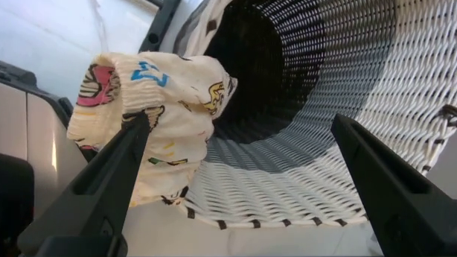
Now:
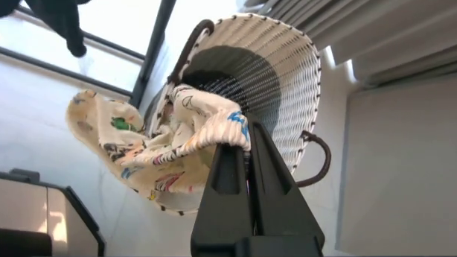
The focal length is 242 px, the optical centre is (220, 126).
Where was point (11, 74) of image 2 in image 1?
out of view
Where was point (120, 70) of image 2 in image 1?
out of view
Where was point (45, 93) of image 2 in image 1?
out of view
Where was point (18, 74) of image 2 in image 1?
out of view
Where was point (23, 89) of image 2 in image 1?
out of view
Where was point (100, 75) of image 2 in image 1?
out of view
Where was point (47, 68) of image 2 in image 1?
out of view
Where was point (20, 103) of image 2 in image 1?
out of view
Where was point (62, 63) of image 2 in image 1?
out of view
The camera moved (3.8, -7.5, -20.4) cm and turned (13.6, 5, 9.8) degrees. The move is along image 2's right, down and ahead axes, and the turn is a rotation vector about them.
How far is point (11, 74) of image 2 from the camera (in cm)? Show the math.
Same point in image 1: out of view, so can't triangulate
Estimated depth ~ 76.8 cm
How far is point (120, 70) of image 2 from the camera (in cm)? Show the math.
Same point in image 1: out of view, so can't triangulate
Estimated depth ~ 90.3 cm
